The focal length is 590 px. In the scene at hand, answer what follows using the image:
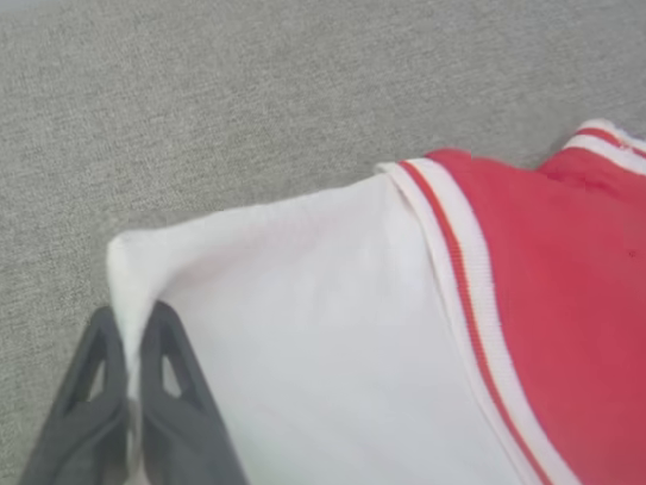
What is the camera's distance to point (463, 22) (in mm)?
263

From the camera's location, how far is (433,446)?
17.4 cm

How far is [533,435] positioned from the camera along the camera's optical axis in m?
0.183

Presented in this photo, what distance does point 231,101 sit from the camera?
0.223 m

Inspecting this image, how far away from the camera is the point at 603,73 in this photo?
257 millimetres

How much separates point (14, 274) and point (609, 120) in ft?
0.712

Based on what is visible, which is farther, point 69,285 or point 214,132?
point 214,132

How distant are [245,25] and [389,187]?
98 millimetres

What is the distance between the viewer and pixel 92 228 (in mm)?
188

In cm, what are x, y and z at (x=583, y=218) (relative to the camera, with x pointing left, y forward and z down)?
(-8.3, 22.0, -0.7)

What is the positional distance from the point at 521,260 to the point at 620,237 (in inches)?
1.48

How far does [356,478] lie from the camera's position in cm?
16.4

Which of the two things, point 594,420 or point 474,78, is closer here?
point 594,420

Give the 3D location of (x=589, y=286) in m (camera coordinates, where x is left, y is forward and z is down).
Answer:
(-0.081, 0.209, 0.014)

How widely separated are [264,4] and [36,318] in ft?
0.543

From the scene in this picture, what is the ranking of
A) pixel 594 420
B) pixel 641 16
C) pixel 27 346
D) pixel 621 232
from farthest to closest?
pixel 641 16, pixel 621 232, pixel 594 420, pixel 27 346

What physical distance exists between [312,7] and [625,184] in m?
0.135

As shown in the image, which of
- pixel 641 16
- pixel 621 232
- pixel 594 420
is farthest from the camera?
pixel 641 16

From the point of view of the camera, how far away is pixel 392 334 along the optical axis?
187 mm

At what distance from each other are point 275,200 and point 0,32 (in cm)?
14.6

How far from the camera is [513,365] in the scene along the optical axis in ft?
0.627

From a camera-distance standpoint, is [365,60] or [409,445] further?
[365,60]

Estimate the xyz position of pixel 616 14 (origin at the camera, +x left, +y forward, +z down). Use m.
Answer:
(-0.115, 0.277, -0.092)
